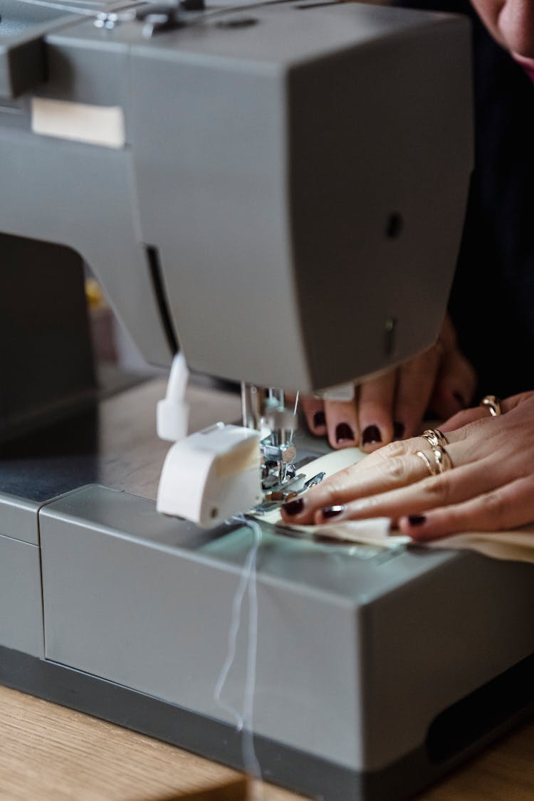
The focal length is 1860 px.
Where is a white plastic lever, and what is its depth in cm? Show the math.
Position in the image: (174, 403)
Edges: (169, 441), (181, 352)
Size in pixels = sqrt((181 - 169)^2 + (441 - 352)^2) = 90 px
Actual size: about 4.3 cm
Distance = focal length * actual size / size in pixels = 1860 * 4.3 / 90 = 88.9 cm
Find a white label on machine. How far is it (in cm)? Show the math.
Position in the image: (78, 122)
Edges: (31, 113), (123, 129)
Size in pixels = sqrt((123 - 31)^2 + (129 - 113)^2) = 93 px
Actual size: about 4.4 cm
Distance = focal length * actual size / size in pixels = 1860 * 4.4 / 93 = 88.0 cm
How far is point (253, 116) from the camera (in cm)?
79.8
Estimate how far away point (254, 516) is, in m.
0.935
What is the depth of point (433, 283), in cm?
88.4
